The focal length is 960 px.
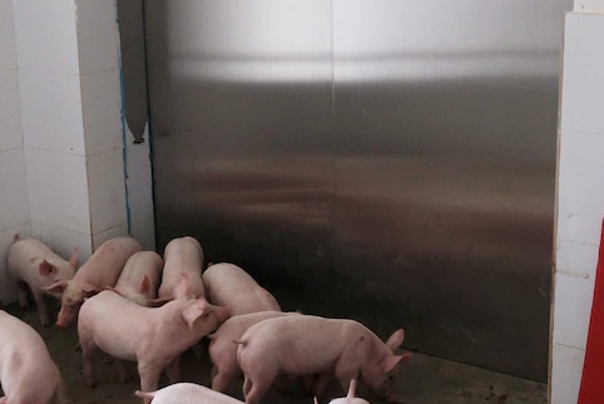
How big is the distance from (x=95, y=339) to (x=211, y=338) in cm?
34

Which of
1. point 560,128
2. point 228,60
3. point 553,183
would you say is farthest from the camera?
point 228,60

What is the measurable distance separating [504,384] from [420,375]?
26 cm

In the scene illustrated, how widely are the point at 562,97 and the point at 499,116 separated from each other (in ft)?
1.66

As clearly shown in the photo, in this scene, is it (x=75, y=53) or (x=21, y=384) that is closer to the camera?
(x=21, y=384)

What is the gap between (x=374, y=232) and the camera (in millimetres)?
3217

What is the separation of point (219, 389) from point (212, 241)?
0.92 meters

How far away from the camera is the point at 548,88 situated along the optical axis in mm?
2733

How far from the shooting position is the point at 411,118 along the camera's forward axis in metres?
3.01

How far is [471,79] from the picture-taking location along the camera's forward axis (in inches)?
112

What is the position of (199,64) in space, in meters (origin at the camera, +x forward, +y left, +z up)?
(3.48, 0.37, 0.50)

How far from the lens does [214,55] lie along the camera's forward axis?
3.43 metres

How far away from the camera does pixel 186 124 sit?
3579mm

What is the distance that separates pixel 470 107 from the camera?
2.88m

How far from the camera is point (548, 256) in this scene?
2866mm

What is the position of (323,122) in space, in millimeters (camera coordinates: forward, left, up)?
(3218, -74, 268)

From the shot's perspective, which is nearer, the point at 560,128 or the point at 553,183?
the point at 560,128

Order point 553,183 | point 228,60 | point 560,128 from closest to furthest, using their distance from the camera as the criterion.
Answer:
point 560,128 < point 553,183 < point 228,60

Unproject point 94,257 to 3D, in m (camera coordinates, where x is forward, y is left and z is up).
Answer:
(3.30, 0.69, -0.19)

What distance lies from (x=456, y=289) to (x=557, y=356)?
0.59 metres

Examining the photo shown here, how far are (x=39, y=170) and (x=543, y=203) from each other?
1885 mm

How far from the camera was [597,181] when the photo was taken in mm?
2332
